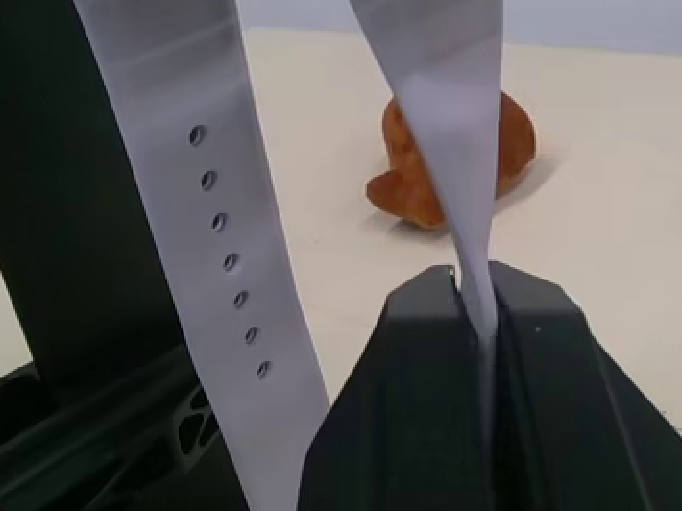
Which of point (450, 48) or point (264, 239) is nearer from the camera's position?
point (450, 48)

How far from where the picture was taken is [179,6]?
0.300ft

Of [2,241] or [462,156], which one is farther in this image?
[2,241]

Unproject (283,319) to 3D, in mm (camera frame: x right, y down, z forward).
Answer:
(-9, 10, 118)

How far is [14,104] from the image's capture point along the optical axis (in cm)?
11.2

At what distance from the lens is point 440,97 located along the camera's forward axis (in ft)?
0.231

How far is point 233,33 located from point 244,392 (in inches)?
2.09

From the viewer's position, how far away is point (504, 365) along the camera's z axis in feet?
0.234

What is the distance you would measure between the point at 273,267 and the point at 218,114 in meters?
0.026

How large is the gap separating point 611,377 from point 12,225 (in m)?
0.091

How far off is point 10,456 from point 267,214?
0.054 m

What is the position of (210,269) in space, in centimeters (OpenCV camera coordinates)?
(-1.8, 0.2, 10.6)

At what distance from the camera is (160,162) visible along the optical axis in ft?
0.316

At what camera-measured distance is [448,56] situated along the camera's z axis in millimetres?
69

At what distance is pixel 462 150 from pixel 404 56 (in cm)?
1.1

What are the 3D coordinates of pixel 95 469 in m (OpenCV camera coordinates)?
(-0.039, 0.034, 0.124)

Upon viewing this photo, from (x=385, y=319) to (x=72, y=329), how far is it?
0.073 metres

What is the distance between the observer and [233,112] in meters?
0.102

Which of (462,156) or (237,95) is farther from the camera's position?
(237,95)

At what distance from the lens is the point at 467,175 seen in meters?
0.074

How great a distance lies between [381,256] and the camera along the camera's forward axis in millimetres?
367
